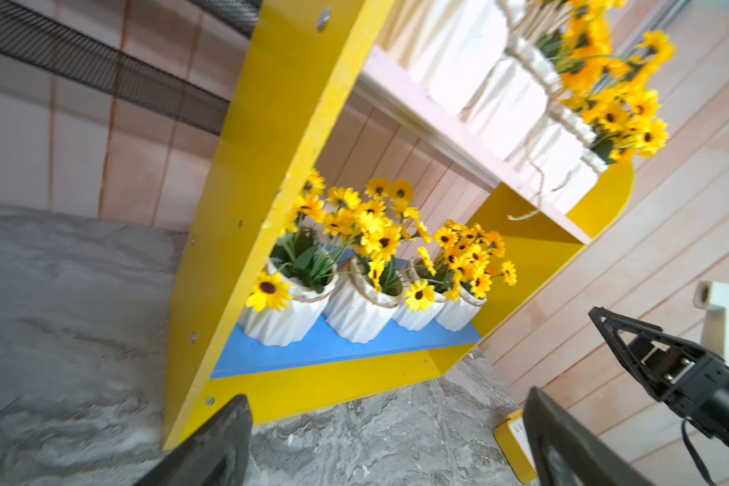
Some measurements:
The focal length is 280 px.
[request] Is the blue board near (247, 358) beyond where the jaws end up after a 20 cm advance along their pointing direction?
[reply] no
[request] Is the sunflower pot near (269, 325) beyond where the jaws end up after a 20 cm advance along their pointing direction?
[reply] no
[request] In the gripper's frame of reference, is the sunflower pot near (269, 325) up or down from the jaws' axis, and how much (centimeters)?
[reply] down by 10.1 cm
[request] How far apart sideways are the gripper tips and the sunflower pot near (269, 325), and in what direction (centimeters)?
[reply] left by 11.6 cm
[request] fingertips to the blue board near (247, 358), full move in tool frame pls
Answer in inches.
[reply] left by 5.3 in; down by 4.8 in; forward by 5.1 in
